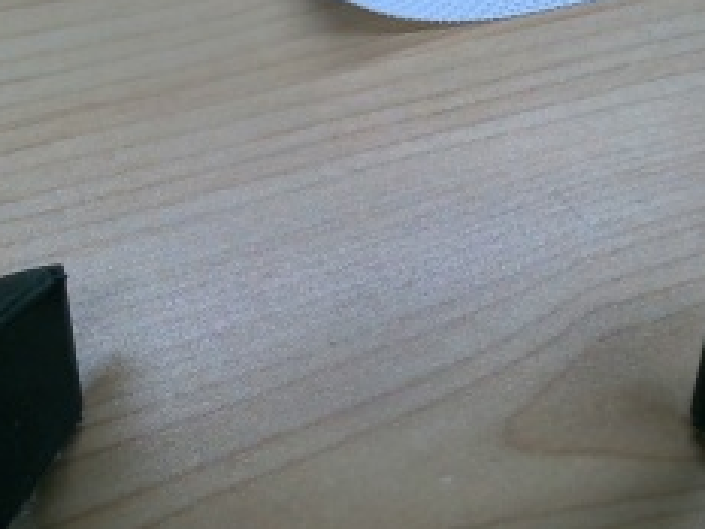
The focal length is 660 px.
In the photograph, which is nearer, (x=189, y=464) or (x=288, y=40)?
(x=189, y=464)

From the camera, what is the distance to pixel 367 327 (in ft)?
0.348

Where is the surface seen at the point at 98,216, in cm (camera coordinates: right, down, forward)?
(-4.4, -0.8, 11.2)

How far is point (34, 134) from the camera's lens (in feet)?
0.387

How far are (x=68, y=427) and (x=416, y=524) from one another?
0.167 ft

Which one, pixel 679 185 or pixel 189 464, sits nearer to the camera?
pixel 189 464

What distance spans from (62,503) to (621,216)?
0.102 m

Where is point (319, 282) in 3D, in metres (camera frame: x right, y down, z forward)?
(-0.006, 0.003, 0.109)

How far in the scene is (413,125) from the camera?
124 mm

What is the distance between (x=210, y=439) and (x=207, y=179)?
46 millimetres

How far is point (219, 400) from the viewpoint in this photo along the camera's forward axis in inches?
3.92

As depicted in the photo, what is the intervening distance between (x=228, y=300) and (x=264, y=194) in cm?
2.1

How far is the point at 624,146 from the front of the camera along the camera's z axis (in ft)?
0.411

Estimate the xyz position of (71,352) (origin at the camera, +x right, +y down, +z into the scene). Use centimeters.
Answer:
(-3.7, 1.1, 8.4)

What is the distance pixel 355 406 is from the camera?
0.330 ft

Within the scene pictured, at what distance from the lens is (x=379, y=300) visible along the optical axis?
0.108 m

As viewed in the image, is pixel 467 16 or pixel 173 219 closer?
pixel 173 219

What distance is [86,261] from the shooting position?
0.108 meters

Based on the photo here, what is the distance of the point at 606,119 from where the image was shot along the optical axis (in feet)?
0.419

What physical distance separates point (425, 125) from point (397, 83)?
11 millimetres

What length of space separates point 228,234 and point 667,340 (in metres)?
0.074
